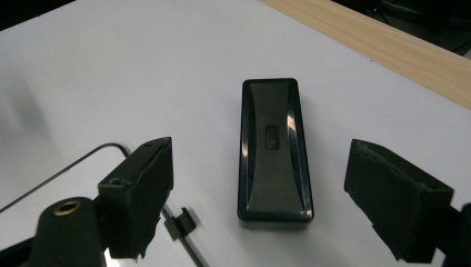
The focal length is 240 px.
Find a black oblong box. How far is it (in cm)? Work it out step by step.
Location: (276, 196)
Opposite edges: (240, 150), (304, 150)
Size in the image = 304 − 240 = 64 px
Physical size ≈ 4.6 cm
Distance from the camera = focal length × physical size ÷ size in the image = 240 × 4.6 ÷ 64 = 17.2 cm
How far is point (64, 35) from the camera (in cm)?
34.3
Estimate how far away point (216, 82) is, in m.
0.257
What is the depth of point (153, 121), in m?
0.237
